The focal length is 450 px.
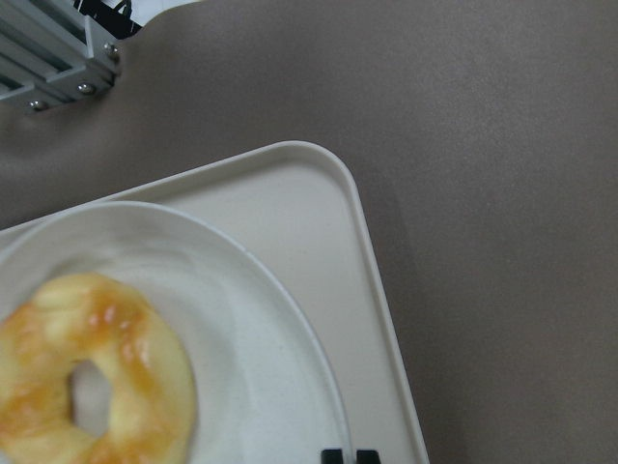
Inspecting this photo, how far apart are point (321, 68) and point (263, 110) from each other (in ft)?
0.129

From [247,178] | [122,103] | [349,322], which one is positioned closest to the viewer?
[349,322]

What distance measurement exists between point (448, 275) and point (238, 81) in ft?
0.515

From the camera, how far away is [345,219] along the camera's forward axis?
0.228 m

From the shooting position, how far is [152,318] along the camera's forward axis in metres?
0.204

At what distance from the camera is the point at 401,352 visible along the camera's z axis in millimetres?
214

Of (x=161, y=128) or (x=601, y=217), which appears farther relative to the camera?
(x=161, y=128)

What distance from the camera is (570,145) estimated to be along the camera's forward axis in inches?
8.24

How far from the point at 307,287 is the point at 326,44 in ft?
0.437

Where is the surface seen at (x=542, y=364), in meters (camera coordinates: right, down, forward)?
(0.103, 0.060, 0.199)

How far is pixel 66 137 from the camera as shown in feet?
0.915

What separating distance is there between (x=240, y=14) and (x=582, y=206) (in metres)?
0.210

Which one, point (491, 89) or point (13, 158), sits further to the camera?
point (13, 158)

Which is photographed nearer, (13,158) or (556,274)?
(556,274)

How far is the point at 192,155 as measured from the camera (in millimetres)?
256

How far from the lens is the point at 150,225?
0.209m

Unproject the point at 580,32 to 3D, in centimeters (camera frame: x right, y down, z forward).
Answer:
(13.1, -9.6, 21.5)

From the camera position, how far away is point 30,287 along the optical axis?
8.47 inches

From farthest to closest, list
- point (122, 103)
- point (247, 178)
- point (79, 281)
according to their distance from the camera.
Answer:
point (122, 103) → point (247, 178) → point (79, 281)

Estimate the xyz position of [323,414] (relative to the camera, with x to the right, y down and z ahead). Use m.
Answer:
(0.006, 0.077, 0.186)

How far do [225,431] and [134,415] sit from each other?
4.1 cm

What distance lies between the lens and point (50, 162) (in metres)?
0.279

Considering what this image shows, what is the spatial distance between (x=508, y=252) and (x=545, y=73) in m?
0.089
